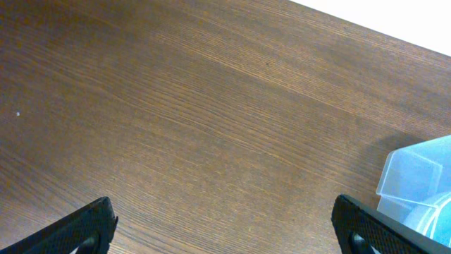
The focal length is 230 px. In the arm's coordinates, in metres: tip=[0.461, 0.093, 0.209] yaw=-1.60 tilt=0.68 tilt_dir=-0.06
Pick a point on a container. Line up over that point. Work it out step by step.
Container: at (414, 187)
Going straight down, the gripper lands at: (221, 189)
Error right in the image ≈ 0.260 m
Error up in the image ≈ 0.004 m
Image right, in the arm's axes = (cos(yaw), sin(yaw)) = (cos(-1.60), sin(-1.60)) = (-0.029, -1.000)
Image up, in the arm's axes = (-sin(yaw), cos(yaw)) = (1.000, -0.029)
Move = error right * image right + error up * image up = 0.260 * (-0.029, -1.000) + 0.004 * (1.000, -0.029) = (-0.004, -0.260) m
New position = tip + move = (0.461, 0.093) + (-0.004, -0.260) = (0.457, -0.167) m
Distance to move = sqrt((-0.004)^2 + (-0.260)^2) = 0.260 m
Lined up already (within 0.02 m)? 0.260 >= 0.02, so no
